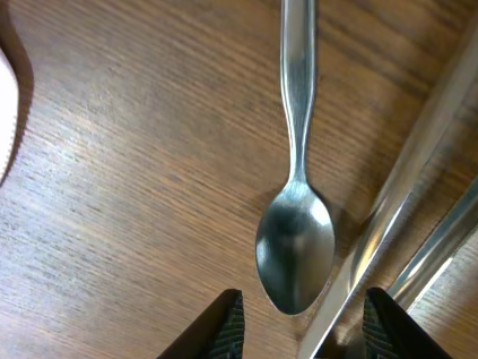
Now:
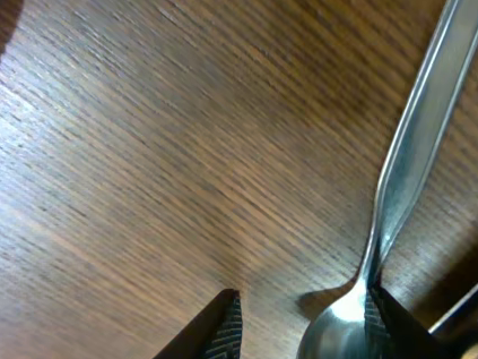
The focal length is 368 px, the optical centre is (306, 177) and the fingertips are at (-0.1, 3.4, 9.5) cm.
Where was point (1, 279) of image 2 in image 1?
[58, 264]
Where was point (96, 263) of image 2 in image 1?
[114, 243]
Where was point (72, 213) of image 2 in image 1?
[91, 210]
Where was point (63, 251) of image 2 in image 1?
[92, 238]
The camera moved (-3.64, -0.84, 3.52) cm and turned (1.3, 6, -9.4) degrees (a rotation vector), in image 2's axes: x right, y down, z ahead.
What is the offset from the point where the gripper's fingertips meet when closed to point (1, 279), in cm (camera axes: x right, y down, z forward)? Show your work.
Same point in image 1: (58, 264)
Lens distortion: small
Corrected for the turn = (58, 264) rotated by (-1.3, -6, 9.4) degrees = (-17, 232)
Shift in y = 232 - 279 = -47 px
Pixels from centre = 232 - 177 = 55 px
Depth = (focal length × move down - pixels from centre × move ahead) / shift = (368 × (-0.84) - 55 × 3.52) / (-47) = (-309.12 - 193.6) / (-47) = -502.72 / (-47) = 10.7 cm
Right of the camera = (x - centre x) × depth / focal length = (1 - 306) × 10.7 / 368 = -8.9 cm
Down from the camera = (y - centre y) × depth / focal length = (279 - 177) × 10.7 / 368 = 3.0 cm
Offset = (right, down, depth) - fingertips = (-8.9, 3.0, 10.7) - (-0.1, 3.4, 9.5) = (-8.8, -0.4, 1.2) cm
Between the fingers? no
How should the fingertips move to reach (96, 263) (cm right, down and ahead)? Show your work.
Same point in image 1: (114, 243)
Lens distortion: small
Corrected for the turn = (114, 243) rotated by (-1.3, -6, 9.4) degrees = (52, 218)
Shift in y = 218 - 263 = -45 px
Pixels from centre = 218 - 177 = 41 px
Depth = (focal length × move down - pixels from centre × move ahead) / shift = (368 × (-0.84) - 41 × 3.52) / (-45) = (-309.12 - 144.32) / (-45) = -453.44 / (-45) = 10.1 cm
Right of the camera = (x - centre x) × depth / focal length = (96 - 306) × 10.1 / 368 = -5.8 cm
Down from the camera = (y - centre y) × depth / focal length = (263 - 177) × 10.1 / 368 = 2.4 cm
Offset = (right, down, depth) - fingertips = (-5.8, 2.4, 10.1) - (-0.1, 3.4, 9.5) = (-5.7, -1.0, 0.6) cm
Between the fingers? no
